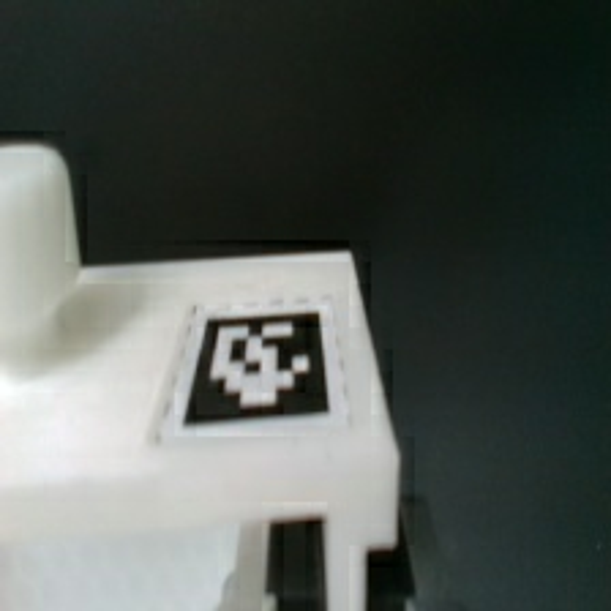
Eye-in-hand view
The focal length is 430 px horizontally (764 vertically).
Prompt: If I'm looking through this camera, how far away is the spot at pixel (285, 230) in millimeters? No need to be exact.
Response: about 114 mm

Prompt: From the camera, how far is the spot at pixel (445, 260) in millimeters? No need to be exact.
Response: about 116 mm

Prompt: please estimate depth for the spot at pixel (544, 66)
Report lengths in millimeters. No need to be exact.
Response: about 108 mm

